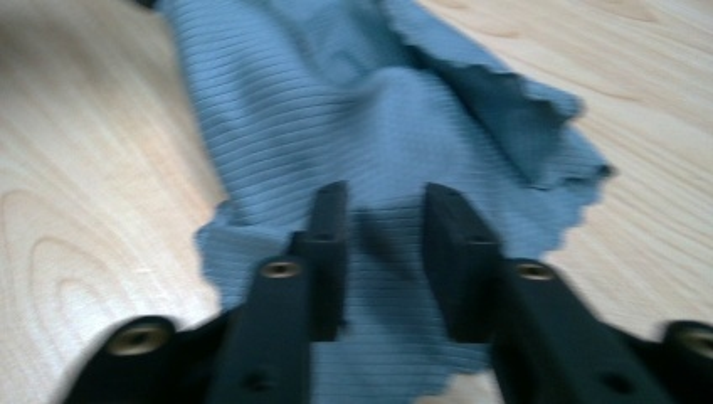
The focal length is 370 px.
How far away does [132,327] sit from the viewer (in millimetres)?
60

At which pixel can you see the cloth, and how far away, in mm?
(370,108), 112 mm

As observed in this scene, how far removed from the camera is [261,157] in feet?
0.36

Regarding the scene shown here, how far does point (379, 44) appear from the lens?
6.40 inches

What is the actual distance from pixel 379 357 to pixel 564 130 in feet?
0.31

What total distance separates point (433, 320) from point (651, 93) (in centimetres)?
16.2

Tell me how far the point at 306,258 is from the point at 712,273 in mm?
147

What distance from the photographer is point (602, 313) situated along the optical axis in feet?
0.40

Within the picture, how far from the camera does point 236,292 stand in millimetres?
107

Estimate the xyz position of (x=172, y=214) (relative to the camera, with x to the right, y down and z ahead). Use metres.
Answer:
(-0.071, 0.005, 0.141)

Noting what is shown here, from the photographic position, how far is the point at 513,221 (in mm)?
114

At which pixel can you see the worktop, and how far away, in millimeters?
[84, 169], 152 millimeters

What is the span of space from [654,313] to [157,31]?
254mm

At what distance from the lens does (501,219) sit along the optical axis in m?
0.11

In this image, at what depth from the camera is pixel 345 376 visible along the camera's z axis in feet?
0.31

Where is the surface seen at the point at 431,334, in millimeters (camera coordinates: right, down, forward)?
(20, 35, 96)

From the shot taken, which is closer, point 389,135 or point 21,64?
point 389,135

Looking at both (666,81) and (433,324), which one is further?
(666,81)

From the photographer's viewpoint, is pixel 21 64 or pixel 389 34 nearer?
pixel 389 34
